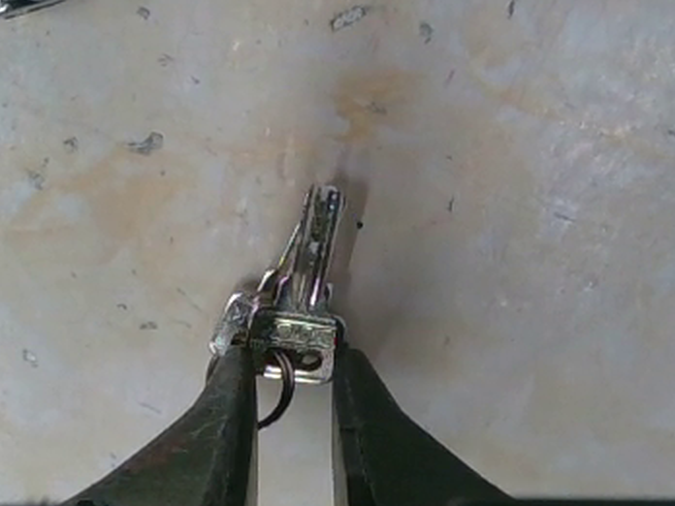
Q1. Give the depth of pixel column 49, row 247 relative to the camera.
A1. about 149 millimetres

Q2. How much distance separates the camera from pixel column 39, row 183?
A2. about 144 millimetres

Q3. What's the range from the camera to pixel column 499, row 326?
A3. about 145 millimetres

